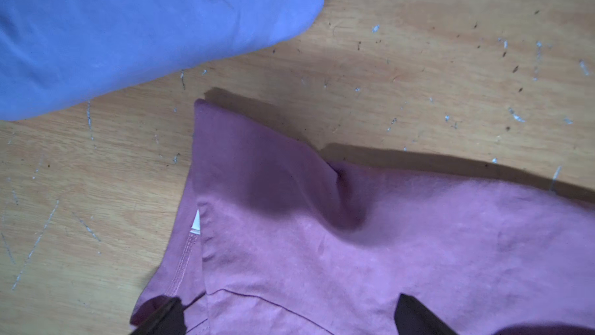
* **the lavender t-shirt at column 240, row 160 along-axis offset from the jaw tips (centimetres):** 8.6
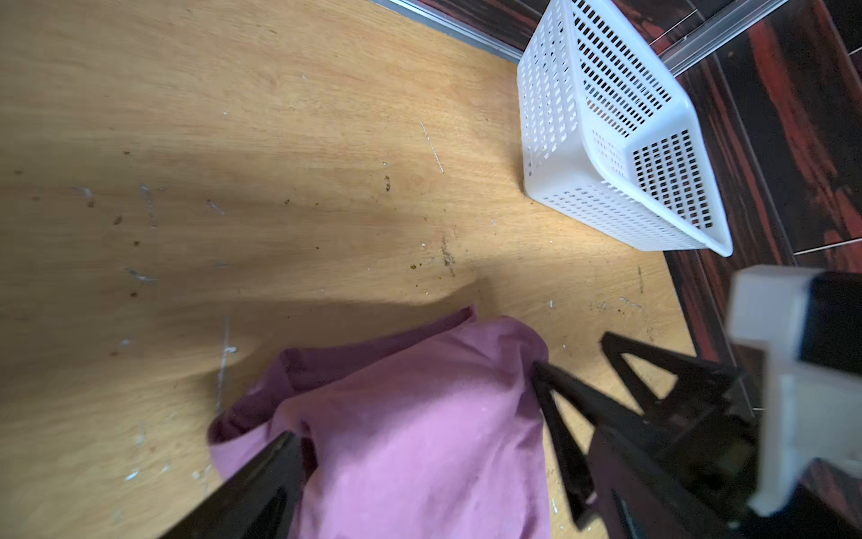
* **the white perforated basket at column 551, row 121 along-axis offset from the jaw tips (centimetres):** 26.9
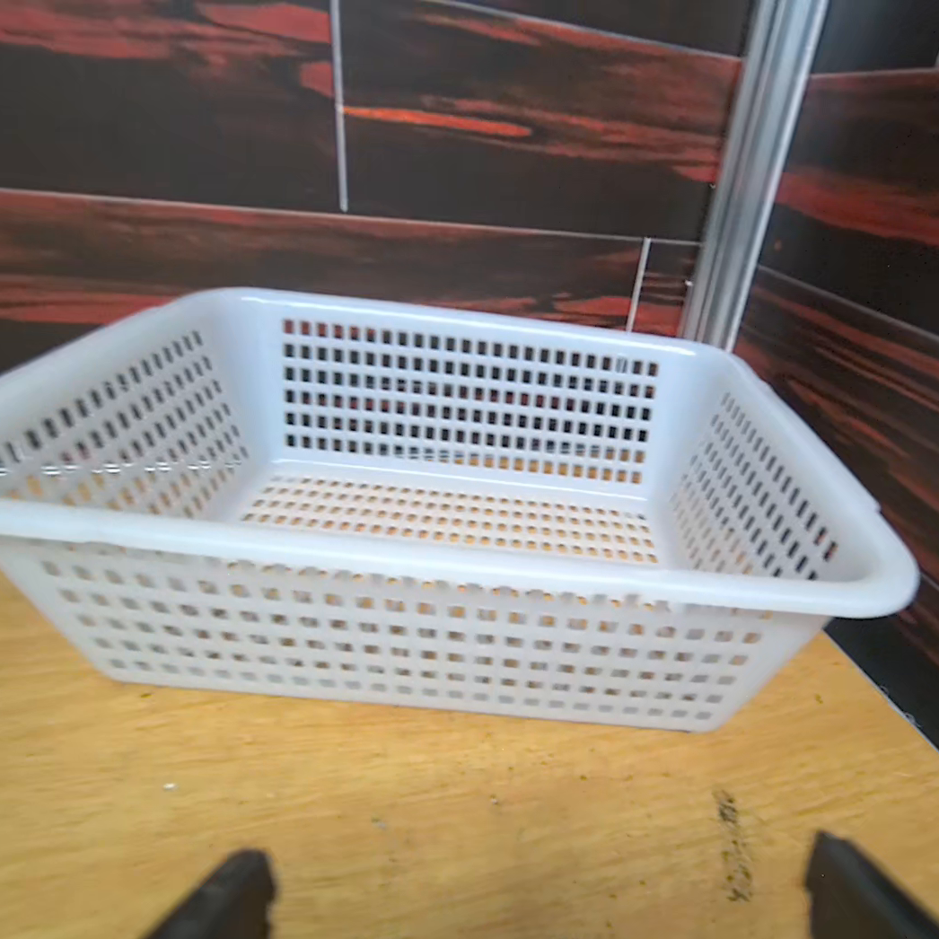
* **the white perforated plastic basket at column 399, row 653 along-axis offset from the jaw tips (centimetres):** 12.4
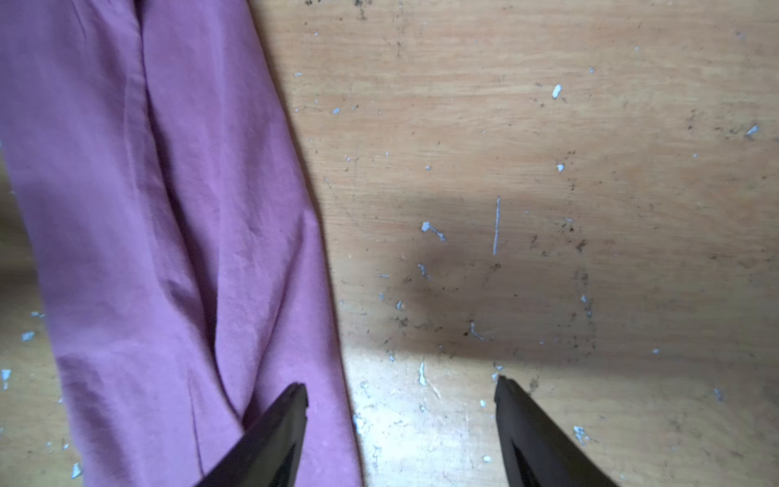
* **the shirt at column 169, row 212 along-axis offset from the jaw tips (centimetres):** 8.8
